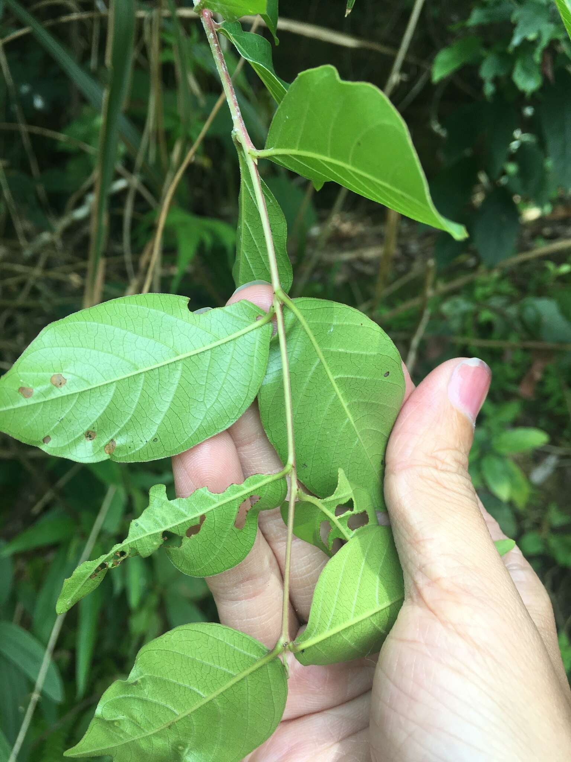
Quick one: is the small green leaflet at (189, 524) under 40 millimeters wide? Yes
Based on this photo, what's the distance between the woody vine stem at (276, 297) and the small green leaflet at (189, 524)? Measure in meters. 0.069
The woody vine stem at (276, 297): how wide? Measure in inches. 0.1
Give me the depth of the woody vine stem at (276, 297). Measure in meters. 0.214
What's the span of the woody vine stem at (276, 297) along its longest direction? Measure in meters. 0.183
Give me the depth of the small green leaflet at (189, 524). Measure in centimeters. 20.2
